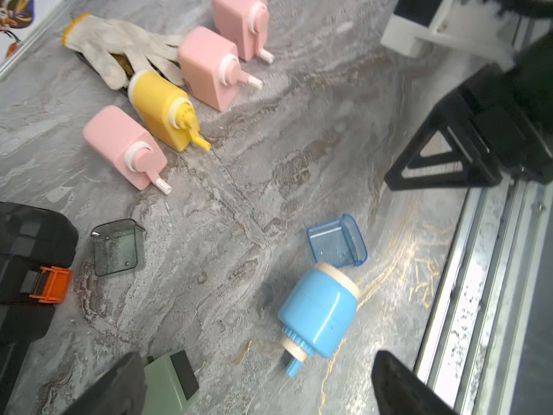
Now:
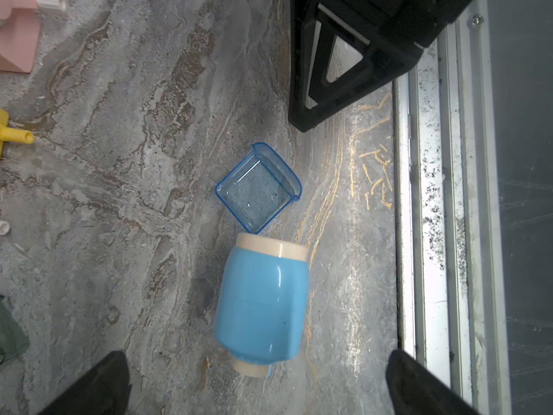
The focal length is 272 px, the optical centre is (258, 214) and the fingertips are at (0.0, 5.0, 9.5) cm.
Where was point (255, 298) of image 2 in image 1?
[318, 301]
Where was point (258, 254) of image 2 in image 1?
[329, 277]
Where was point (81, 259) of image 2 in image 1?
[199, 231]
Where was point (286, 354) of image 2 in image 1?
[324, 351]
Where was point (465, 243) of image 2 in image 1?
[482, 368]
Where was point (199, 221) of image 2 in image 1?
[283, 246]
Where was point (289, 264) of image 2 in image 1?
[346, 294]
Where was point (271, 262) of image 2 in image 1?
[336, 286]
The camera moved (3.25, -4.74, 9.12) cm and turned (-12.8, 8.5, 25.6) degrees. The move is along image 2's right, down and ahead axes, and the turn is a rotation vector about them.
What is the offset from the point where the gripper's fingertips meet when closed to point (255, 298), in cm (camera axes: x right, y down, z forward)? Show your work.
Same point in image 1: (318, 301)
Lens distortion: small
Corrected for the turn = (318, 301) rotated by (12.8, -8.5, -25.6) degrees = (293, 215)
Disparity in y = 215 - 298 = -83 px
Pixels from centre = 215 - 214 = 1 px
Depth = (focal length * move down - pixels from centre * move ahead) / disparity = (272 * (-4.74) - 1 * 9.12) / (-83) = (-1289.28 - 9.12) / (-83) = -1298.4 / (-83) = 15.6 cm
Right of the camera ≈ -0.2 cm
Down from the camera ≈ 4.6 cm
From the fingertips = (right, down, depth) - fingertips = (-0.2, 4.6, 15.6) - (0.0, 5.0, 9.5) = (-0.2, -0.4, 6.1) cm
Between the fingers? no
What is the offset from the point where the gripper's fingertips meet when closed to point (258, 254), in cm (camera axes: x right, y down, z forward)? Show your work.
Same point in image 1: (329, 277)
Lens distortion: small
Corrected for the turn = (329, 277) rotated by (12.8, -8.5, -25.6) degrees = (294, 190)
Disparity in y = 190 - 254 = -64 px
Pixels from centre = 190 - 214 = -24 px
Depth = (focal length * move down - pixels from centre * move ahead) / disparity = (272 * (-4.74) - (-24) * 9.12) / (-64) = (-1289.28 - (-218.88)) / (-64) = -1070.4 / (-64) = 16.7 cm
Right of the camera ≈ 0.0 cm
Down from the camera ≈ 2.3 cm
From the fingertips = (right, down, depth) - fingertips = (0.0, 2.3, 16.7) - (0.0, 5.0, 9.5) = (0.0, -2.7, 7.2) cm
Between the fingers? no
